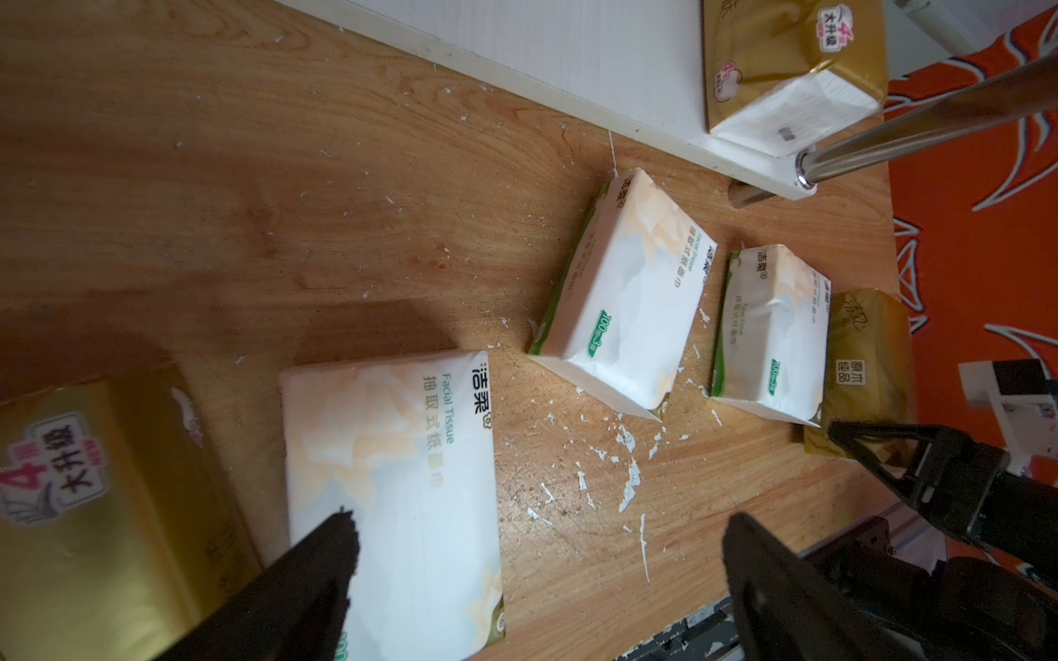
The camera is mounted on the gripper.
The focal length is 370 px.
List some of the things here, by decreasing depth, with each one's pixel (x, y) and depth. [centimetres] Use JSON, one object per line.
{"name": "gold tissue pack", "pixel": [869, 377], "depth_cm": 34.0}
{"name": "white tissue pack", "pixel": [770, 358], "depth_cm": 29.8}
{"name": "white shelf", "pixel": [632, 69], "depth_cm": 22.7}
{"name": "white tissue pack", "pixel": [616, 326], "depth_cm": 22.1}
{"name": "gold tissue pack", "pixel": [782, 77], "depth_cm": 20.9}
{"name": "white tissue pack", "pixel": [404, 445], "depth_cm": 16.1}

